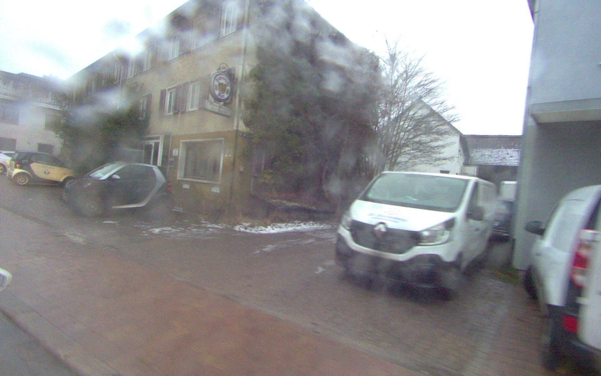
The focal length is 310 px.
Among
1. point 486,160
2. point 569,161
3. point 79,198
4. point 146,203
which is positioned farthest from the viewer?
point 486,160

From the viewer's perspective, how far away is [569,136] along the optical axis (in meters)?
6.17

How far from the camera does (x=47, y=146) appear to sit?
98.4ft

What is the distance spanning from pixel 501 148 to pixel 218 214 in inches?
1778

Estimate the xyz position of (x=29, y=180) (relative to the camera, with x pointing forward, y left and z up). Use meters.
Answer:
(14.17, 12.48, 0.73)

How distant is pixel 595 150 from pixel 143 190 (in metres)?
10.7

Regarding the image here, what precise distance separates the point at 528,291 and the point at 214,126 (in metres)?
10.3

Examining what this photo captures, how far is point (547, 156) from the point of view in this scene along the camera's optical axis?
20.9 ft

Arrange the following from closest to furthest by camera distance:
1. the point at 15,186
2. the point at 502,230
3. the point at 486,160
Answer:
the point at 502,230 < the point at 15,186 < the point at 486,160

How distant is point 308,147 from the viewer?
12.6m

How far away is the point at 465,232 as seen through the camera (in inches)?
183

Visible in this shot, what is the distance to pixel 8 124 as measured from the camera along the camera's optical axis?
92.1 ft

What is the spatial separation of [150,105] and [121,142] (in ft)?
7.80

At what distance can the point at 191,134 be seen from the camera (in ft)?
41.4

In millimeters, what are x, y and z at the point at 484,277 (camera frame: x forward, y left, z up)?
(6345, -3756, -1594)

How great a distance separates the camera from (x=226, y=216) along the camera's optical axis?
1024cm

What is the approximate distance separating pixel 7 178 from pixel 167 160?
333 inches

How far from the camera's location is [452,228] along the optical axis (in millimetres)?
4391

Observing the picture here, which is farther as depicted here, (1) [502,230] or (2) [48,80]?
(2) [48,80]

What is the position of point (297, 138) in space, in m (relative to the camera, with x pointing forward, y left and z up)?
(11.76, 0.17, 2.13)

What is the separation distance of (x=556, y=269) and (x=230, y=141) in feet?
31.2

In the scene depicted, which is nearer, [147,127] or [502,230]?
[502,230]

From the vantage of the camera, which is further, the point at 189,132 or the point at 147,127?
the point at 147,127
